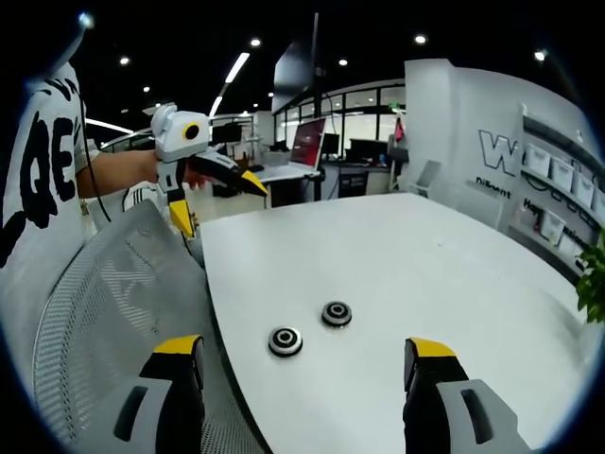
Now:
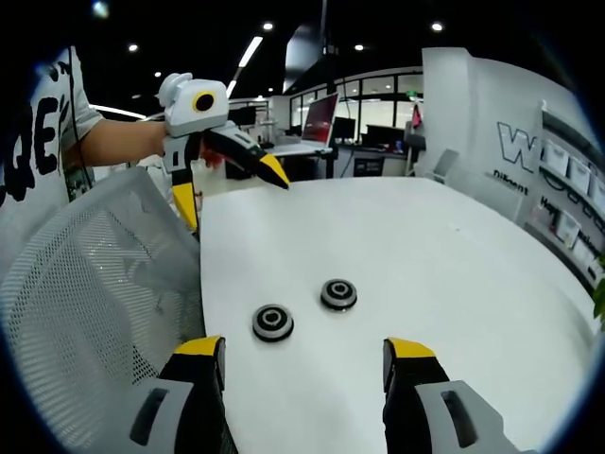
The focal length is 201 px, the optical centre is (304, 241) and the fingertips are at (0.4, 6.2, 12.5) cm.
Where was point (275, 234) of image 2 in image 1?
[273, 260]
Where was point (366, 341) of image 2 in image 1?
[363, 352]
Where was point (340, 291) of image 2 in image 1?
[338, 312]
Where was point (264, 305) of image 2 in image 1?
[277, 327]
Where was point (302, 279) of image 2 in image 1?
[303, 302]
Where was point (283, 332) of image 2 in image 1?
[295, 348]
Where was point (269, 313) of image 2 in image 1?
[283, 333]
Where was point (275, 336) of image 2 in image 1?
[288, 352]
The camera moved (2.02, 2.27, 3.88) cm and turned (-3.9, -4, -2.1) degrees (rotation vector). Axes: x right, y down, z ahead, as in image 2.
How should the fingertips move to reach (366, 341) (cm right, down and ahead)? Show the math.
Match in image 1: (363, 352)
Lens distortion: too large to triangulate
Depth: about 18.7 cm
Right of the camera: about 6.6 cm
Down from the camera: about 10.7 cm
From the fingertips = (right, down, depth) - fingertips = (6.6, 10.7, 18.7) - (0.4, 6.2, 12.5) = (6.2, 4.5, 6.2) cm
Between the fingers? no
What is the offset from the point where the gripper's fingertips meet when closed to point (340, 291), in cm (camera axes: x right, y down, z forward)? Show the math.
Match in image 1: (338, 312)
Lens distortion: small
Corrected for the turn = (338, 312) rotated by (3.9, 4, 2.1) degrees = (349, 299)
Shift in x = 349 - 340 = 9 px, too small to triangulate
Depth: about 22.5 cm
Right of the camera: about 4.2 cm
Down from the camera: about 5.9 cm
From the fingertips = (right, down, depth) - fingertips = (4.2, 5.9, 22.5) - (0.4, 6.2, 12.5) = (3.8, -0.3, 10.0) cm
Between the fingers? no
